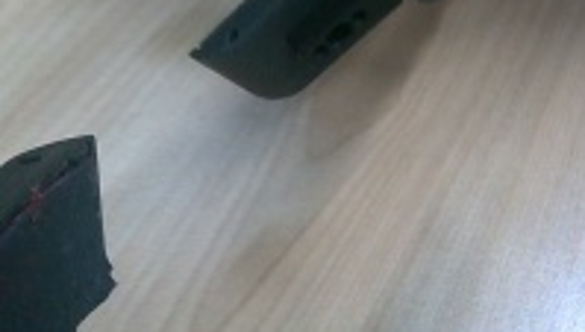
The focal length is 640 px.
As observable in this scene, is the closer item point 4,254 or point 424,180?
point 4,254

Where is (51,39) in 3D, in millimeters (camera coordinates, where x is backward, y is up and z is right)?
(-195, 39, -74)

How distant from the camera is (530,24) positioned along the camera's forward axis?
0.21 m

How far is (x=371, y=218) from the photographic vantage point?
0.17 m

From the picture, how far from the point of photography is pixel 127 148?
0.17 meters

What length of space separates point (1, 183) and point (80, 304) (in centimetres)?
2.0

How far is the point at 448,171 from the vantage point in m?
0.18

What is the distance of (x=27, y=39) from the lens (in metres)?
0.20

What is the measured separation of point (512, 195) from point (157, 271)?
9.6cm

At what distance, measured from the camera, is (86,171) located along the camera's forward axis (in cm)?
9.3

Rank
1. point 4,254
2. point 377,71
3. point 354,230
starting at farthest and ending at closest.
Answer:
point 377,71 → point 354,230 → point 4,254

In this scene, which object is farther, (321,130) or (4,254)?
(321,130)

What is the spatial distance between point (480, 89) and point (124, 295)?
0.389ft

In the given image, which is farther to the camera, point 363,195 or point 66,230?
point 363,195

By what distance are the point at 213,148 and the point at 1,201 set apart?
0.327ft

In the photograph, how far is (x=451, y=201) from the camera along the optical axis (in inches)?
6.76

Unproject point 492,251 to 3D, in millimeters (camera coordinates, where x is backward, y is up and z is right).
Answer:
(-164, -22, 51)

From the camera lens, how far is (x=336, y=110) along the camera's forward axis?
18.6 centimetres

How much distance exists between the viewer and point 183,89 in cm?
18.7

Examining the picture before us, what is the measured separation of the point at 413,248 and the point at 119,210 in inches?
2.99

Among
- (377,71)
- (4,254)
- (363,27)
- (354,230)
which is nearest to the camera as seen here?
(4,254)

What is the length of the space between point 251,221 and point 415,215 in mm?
43

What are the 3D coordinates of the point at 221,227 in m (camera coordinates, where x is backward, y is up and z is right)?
(-0.164, -0.016, -0.018)
